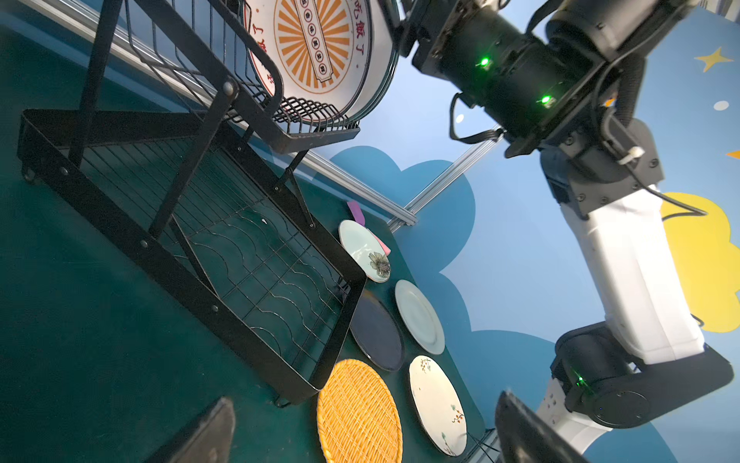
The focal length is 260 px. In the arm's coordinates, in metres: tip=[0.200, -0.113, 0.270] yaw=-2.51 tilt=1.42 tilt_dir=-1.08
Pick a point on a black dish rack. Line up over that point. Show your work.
Black dish rack: pixel (204, 246)
Where the gripper would land: below the picture
Gap right in the picture: about -0.078 m
Gap up in the picture: about 0.264 m
Picture right, in the arm's axes = (cos(yaw), sin(yaw)) = (cos(-2.51), sin(-2.51)) = (-0.807, -0.590)
Picture up, in the arm's axes = (-sin(yaw), cos(yaw)) = (0.590, -0.807)
Move = gap right * picture right + gap up * picture up = -0.078 * (-0.807, -0.590) + 0.264 * (0.590, -0.807) = (0.219, -0.167) m
New position = tip + move = (0.200, -0.113) + (0.219, -0.167) = (0.419, -0.280) m
Length of the move = sqrt(0.219^2 + (-0.167)^2) = 0.275 m
Lined up to begin with (within 0.02 m)? 0.275 >= 0.02, so no
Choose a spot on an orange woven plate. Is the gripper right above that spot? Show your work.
Orange woven plate: pixel (358, 420)
Where the gripper would land: below the picture
Gap right in the picture: about 0.234 m
Gap up in the picture: about 0.130 m
Picture right, in the arm's axes = (cos(yaw), sin(yaw)) = (cos(-2.51), sin(-2.51)) = (-0.807, -0.590)
Picture up, in the arm's axes = (-sin(yaw), cos(yaw)) = (0.590, -0.807)
Move = gap right * picture right + gap up * picture up = 0.234 * (-0.807, -0.590) + 0.130 * (0.590, -0.807) = (-0.112, -0.243) m
New position = tip + move = (0.200, -0.113) + (-0.112, -0.243) = (0.088, -0.356) m
Length of the move = sqrt((-0.112)^2 + (-0.243)^2) = 0.268 m
Lined up (within 0.02 m)? 0.268 >= 0.02, so no
